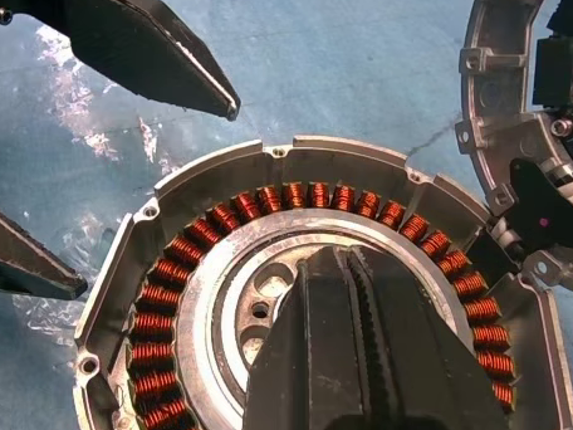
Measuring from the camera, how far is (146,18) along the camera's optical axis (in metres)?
0.116

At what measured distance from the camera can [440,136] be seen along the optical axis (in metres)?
0.176

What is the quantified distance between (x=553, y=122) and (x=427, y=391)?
0.240 feet

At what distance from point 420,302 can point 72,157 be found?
0.395 ft

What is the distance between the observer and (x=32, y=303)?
12.5cm

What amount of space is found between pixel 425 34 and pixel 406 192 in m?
0.114

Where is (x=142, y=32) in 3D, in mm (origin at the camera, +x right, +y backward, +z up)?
(-35, -120, 45)

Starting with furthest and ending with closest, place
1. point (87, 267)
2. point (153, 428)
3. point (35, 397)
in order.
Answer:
point (87, 267) → point (35, 397) → point (153, 428)

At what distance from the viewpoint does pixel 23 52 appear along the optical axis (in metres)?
0.177

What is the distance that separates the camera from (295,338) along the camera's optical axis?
0.070m

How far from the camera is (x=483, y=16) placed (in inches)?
4.39

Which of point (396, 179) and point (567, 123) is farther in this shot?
point (396, 179)

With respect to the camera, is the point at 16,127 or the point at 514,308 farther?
the point at 16,127

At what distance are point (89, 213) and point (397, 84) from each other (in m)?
0.120

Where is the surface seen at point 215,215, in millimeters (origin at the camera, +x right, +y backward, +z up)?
(-17, -117, 0)

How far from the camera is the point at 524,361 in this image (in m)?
0.103

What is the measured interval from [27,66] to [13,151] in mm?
40

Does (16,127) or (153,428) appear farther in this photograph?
(16,127)

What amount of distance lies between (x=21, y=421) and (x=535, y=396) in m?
0.110

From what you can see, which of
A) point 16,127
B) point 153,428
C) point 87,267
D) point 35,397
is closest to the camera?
point 153,428

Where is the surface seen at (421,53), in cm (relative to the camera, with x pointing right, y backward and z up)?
(5.6, -20.3, 6.7)

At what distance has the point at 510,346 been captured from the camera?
0.351 ft

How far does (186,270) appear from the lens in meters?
0.109
